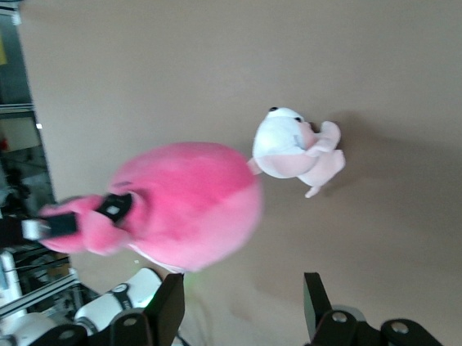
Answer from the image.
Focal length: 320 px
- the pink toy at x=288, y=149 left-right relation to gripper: Right.
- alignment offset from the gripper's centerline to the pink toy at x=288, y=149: 0.050 m to the right / 0.055 m up.
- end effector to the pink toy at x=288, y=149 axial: 0.316 m.
